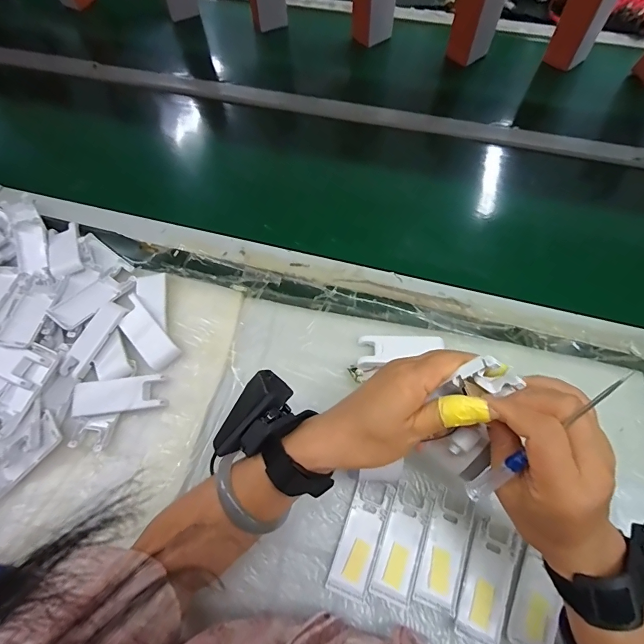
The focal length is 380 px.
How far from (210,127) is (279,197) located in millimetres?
312

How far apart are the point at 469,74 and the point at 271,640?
93.1 cm

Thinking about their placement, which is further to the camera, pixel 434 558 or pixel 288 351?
pixel 288 351

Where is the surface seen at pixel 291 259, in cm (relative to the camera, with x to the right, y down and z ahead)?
(-4.3, -8.9, 53.8)

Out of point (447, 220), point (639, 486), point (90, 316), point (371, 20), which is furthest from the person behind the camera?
point (447, 220)

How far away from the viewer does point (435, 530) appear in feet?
1.25

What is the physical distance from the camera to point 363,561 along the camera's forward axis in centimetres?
37.1

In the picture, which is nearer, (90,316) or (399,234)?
(90,316)

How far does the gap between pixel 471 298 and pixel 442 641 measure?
371 mm

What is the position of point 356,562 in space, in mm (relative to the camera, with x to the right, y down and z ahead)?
(34, 235, 371)

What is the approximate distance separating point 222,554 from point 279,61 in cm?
98.1

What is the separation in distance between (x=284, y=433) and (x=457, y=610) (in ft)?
0.79

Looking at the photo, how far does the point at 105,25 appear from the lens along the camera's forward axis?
949 mm

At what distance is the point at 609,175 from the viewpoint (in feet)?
2.72

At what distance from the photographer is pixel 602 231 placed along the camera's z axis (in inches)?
26.63

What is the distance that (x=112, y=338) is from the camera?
1.505 ft

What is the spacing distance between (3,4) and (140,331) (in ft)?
3.52

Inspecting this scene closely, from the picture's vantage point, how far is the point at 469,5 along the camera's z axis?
65.8 cm

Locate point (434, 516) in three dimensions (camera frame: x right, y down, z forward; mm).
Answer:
(114, 199, 387)

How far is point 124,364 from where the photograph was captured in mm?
451

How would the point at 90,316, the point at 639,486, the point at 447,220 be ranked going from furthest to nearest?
the point at 447,220
the point at 90,316
the point at 639,486

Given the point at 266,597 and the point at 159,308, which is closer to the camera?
the point at 266,597

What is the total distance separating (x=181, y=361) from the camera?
1.519 feet
